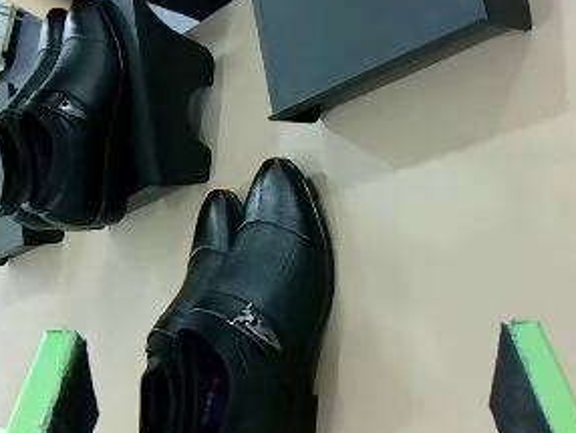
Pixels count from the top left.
What's the length of the vector from pixel x=301, y=248 to pixel x=423, y=317? [cm]

12.1

Estimate the distance that separates pixel x=544, y=367 and pixel x=5, y=111. [cm]

73.8

Which object, pixel x=544, y=367 or pixel x=5, y=111, has more distance to the camera?

pixel x=5, y=111

Distance from pixel x=196, y=69 to pixel x=65, y=75? [cm]

14.5

Is the separation between pixel x=423, y=317 and the camera under 40 centimetres?

Nope

